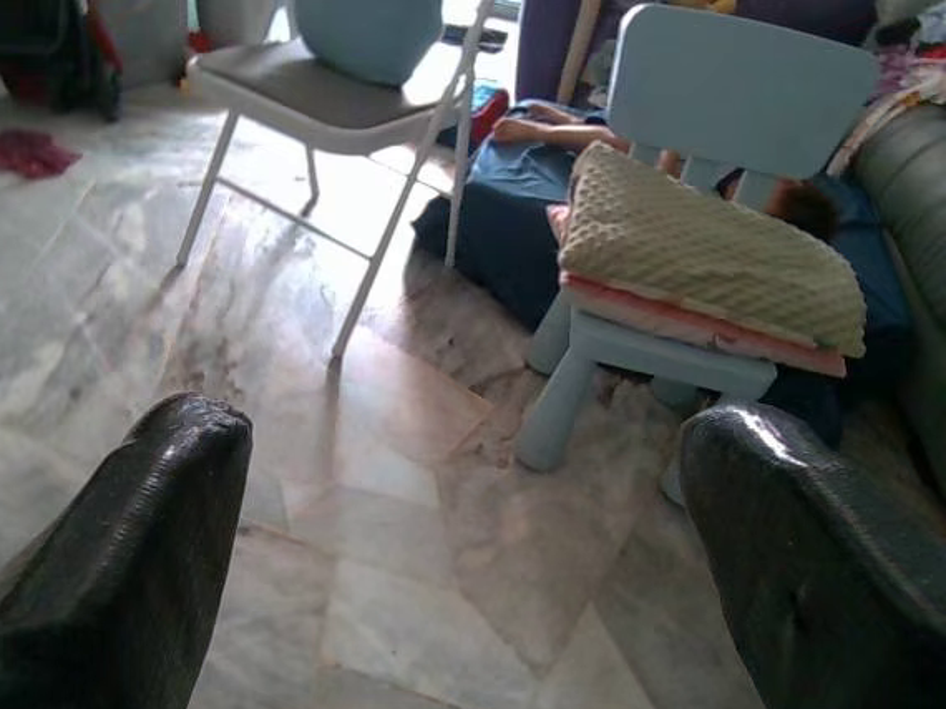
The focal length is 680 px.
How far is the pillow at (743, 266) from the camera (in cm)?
89.6
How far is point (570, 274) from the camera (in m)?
0.899
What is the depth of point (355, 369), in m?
1.197
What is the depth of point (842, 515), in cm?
6.8
